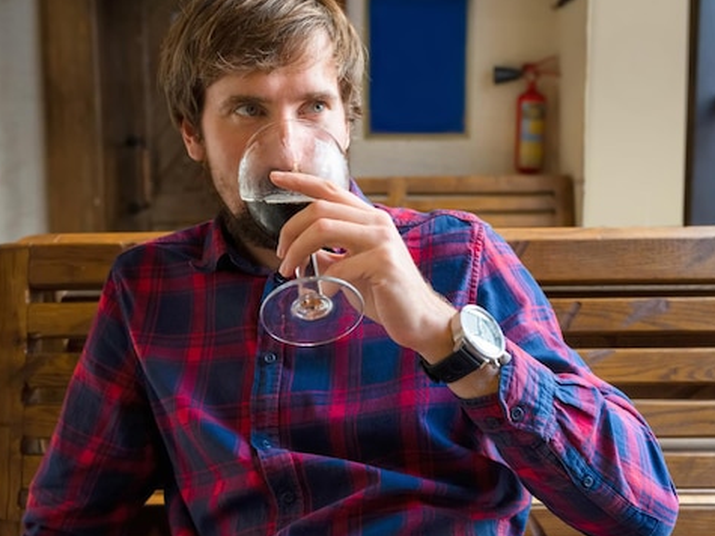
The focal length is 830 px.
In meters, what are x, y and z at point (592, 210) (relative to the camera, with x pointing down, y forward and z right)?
(-0.20, 2.79, 0.79)

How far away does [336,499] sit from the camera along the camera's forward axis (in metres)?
0.96

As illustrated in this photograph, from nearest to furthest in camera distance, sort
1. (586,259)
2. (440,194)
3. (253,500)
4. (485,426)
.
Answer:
(485,426)
(253,500)
(586,259)
(440,194)

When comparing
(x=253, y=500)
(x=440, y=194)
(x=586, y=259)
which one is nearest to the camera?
(x=253, y=500)

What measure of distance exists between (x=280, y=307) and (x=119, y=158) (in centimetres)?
284

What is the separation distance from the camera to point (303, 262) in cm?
78

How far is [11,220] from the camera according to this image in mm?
3375

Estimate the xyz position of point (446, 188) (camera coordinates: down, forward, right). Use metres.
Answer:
(-0.28, 3.00, 0.32)

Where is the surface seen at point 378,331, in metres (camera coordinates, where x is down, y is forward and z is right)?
(0.08, 0.98, 0.02)

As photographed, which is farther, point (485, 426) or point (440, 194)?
point (440, 194)

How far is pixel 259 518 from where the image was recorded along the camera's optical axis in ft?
3.21

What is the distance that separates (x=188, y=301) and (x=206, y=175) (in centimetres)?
19

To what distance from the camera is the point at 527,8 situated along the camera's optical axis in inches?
126

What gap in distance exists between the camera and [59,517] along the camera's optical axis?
1086mm

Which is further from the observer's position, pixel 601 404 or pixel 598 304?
pixel 598 304

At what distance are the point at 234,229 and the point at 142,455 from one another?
0.32 meters

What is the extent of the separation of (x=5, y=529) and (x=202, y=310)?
1.73 feet

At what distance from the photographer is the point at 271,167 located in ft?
2.75

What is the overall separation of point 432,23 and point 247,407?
98.9 inches

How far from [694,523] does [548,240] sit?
1.56 feet

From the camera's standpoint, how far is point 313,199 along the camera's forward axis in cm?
80

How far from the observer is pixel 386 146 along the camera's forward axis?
3288 millimetres

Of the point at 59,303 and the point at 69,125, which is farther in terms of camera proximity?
the point at 69,125
